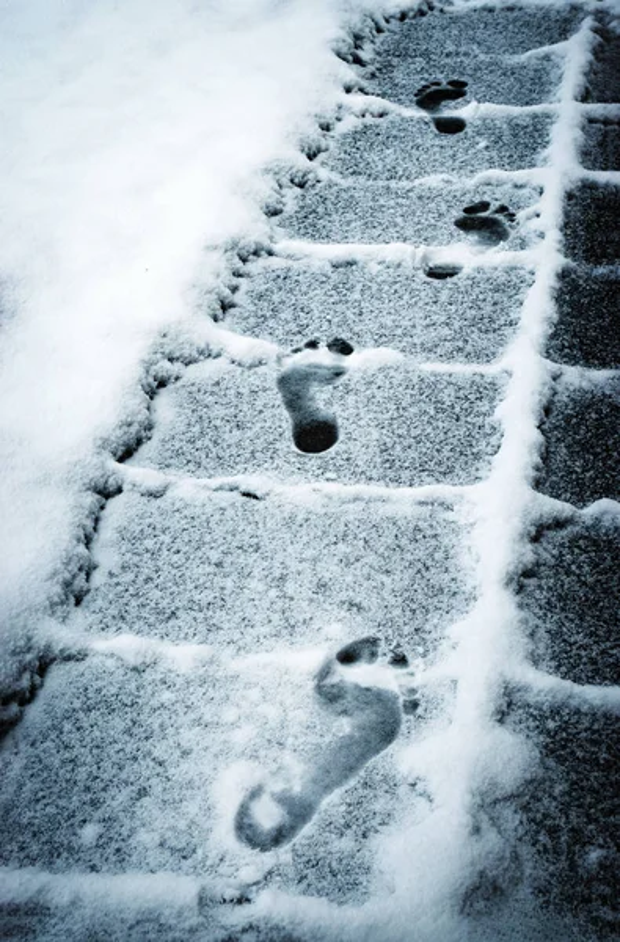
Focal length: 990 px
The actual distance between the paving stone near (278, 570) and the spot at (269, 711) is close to 0.20 meters.
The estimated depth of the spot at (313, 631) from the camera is 1.25 meters.
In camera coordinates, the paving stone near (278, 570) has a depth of 1.31 meters.
